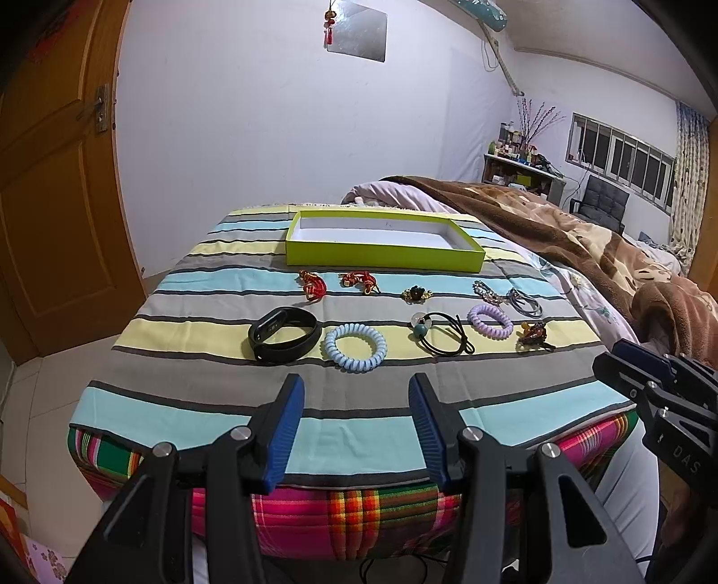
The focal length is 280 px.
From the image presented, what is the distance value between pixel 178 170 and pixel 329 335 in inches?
49.67

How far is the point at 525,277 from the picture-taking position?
369 millimetres

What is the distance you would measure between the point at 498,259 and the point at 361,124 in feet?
4.489

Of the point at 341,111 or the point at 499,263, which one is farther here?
the point at 341,111

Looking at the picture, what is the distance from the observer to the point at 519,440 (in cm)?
16.0

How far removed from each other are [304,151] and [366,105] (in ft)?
1.581

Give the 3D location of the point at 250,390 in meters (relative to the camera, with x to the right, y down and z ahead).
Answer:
(-0.078, 0.062, 0.191)

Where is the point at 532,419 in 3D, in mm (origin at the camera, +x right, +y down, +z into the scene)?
(144, 89, 175)

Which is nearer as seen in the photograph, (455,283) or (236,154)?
(455,283)

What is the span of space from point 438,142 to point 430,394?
2.141m

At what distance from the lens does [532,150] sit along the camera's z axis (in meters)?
1.927

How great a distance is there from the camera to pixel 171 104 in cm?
76.0

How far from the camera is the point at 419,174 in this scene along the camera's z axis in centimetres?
178.8

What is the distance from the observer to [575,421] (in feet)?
0.533

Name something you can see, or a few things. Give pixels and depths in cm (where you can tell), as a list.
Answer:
- striped cover (202, 404): 17.4 cm
- light blue coil hair tie (354, 347)
- purple coil tie (489, 320)
- black wristband (283, 334)
- shallow lime-green box (386, 259): 35.4 cm

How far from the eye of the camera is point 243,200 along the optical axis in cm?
124.5

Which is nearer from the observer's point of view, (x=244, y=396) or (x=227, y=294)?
(x=244, y=396)

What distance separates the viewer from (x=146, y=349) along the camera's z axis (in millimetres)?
209
